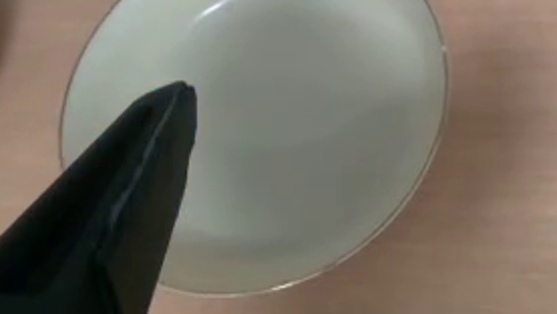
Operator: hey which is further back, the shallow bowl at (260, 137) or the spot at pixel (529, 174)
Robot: shallow bowl at (260, 137)
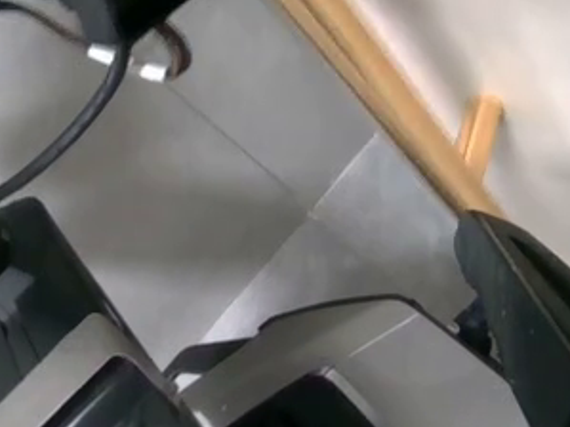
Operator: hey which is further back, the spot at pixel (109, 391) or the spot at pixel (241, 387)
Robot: spot at pixel (241, 387)
